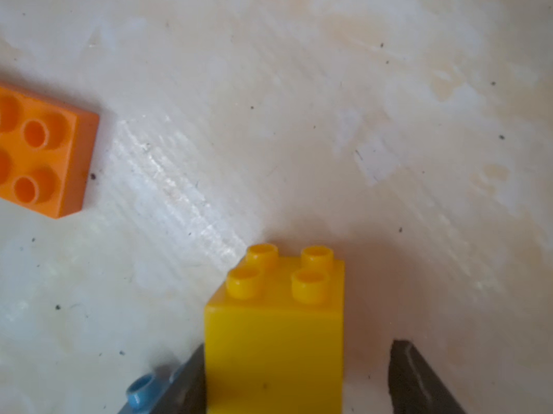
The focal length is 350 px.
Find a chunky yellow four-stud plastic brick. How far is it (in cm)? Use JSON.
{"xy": [274, 366], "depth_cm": 7.8}
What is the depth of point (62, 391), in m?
0.125
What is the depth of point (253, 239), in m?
0.110
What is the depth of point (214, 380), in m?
0.080
